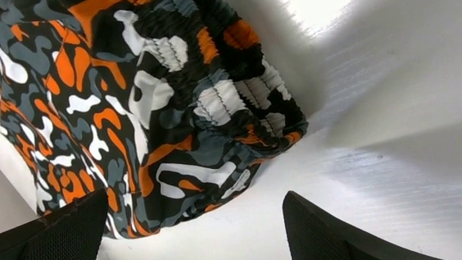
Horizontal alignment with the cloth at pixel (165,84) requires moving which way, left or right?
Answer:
left
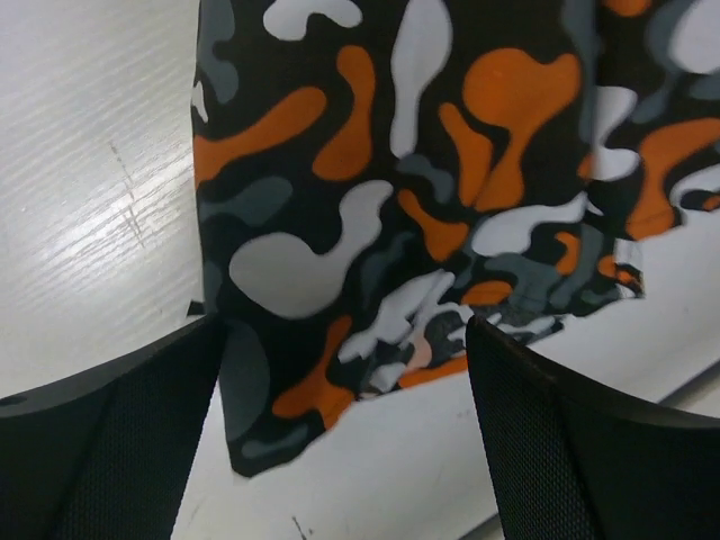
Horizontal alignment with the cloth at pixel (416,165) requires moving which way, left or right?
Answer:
right
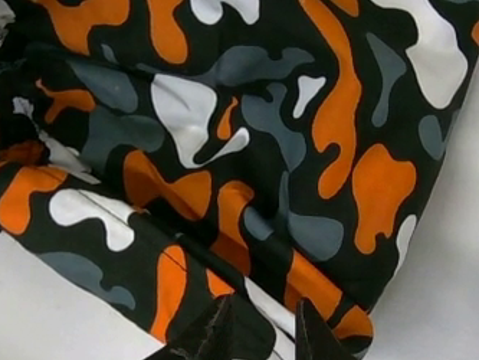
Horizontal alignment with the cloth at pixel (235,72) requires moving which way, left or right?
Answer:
left
